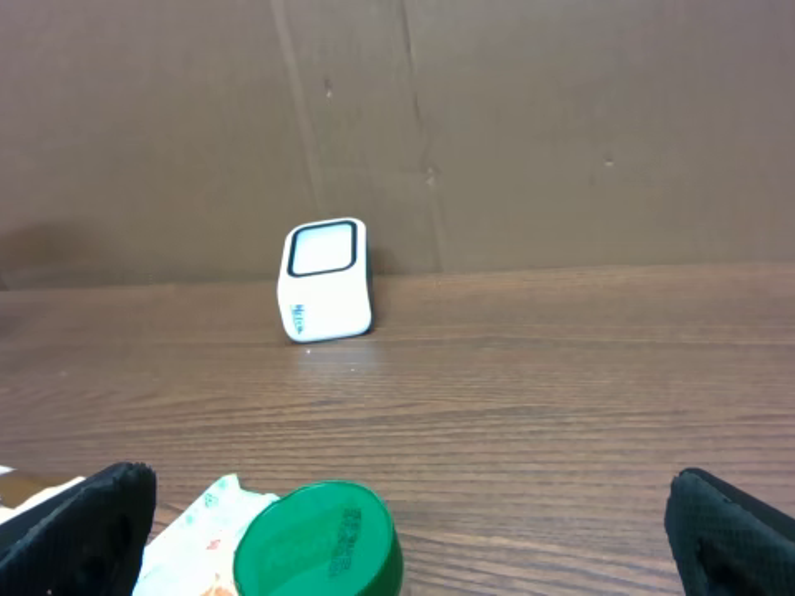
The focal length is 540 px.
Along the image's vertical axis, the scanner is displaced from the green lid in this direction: up.
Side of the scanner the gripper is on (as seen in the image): right
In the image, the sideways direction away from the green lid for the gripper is right.
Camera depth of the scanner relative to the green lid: farther.
